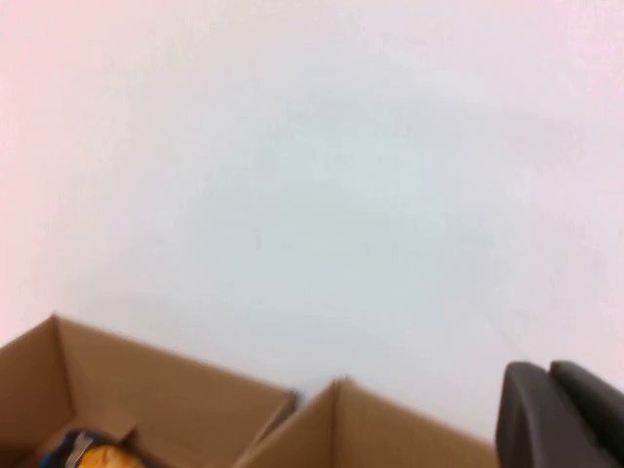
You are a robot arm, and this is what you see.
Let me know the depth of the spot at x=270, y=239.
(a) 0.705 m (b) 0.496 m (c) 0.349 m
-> b
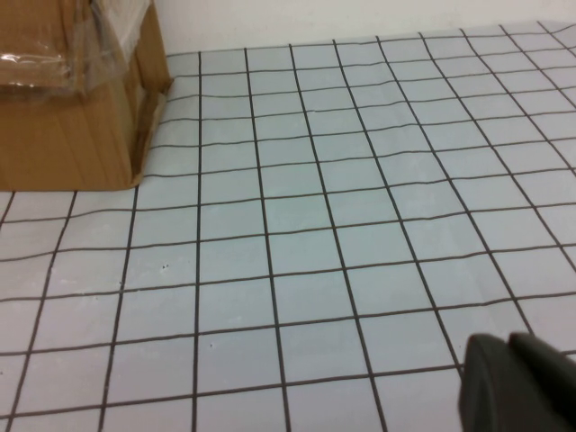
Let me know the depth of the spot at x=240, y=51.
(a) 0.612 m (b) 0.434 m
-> a
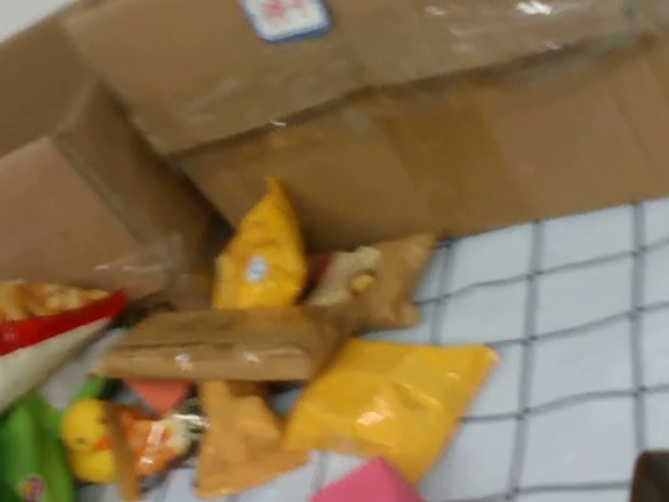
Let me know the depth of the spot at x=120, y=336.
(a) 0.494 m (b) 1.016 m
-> a
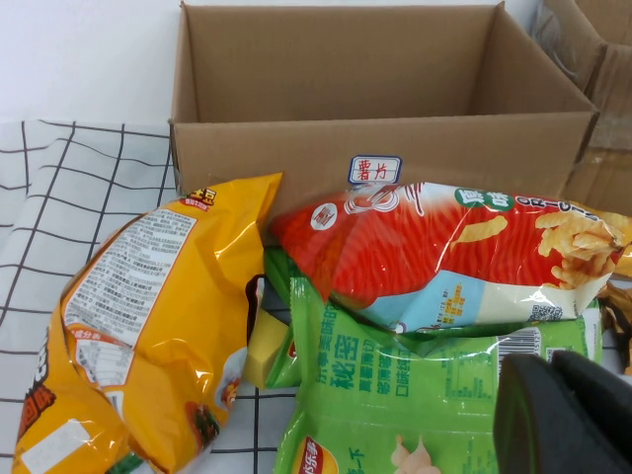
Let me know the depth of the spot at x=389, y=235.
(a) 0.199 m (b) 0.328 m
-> b
